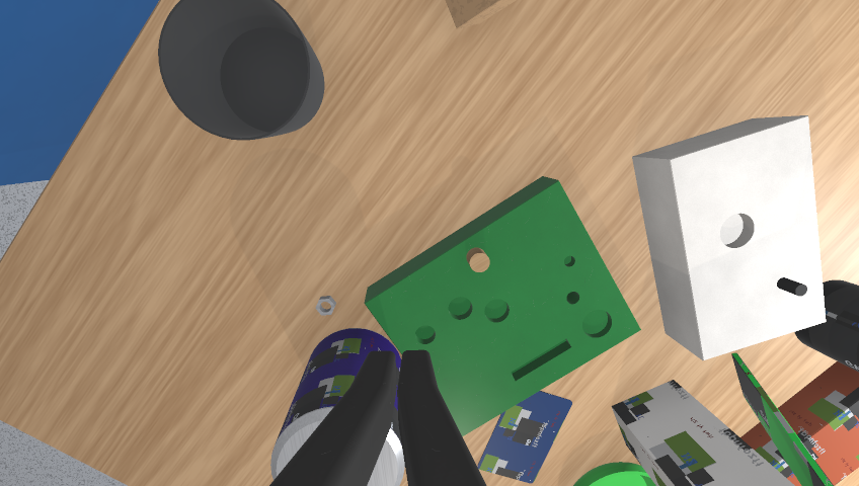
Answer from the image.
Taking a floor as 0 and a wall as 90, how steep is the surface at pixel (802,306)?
0°

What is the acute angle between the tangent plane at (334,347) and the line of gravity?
0°

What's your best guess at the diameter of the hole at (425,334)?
14 mm

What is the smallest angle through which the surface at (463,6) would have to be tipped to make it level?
48°

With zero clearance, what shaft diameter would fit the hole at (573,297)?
10 mm

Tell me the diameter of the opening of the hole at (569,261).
8 mm

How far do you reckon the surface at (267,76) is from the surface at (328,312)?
170 mm

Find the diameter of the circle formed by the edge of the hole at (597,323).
22 mm

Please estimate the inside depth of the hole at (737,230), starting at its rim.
10 mm

